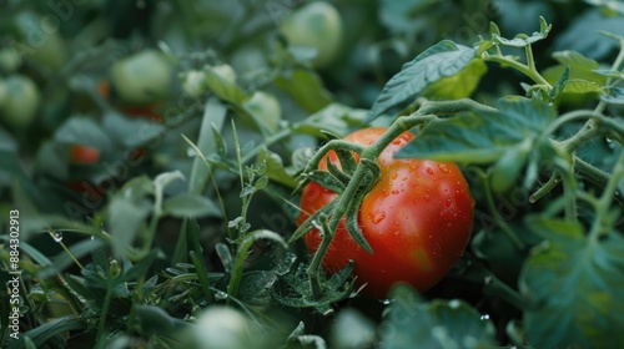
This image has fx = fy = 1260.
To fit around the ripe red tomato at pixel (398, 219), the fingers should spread 76 mm.
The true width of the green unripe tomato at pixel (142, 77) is 42 mm.
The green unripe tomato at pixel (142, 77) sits 874 mm from the camera.
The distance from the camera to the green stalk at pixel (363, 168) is 532 mm.
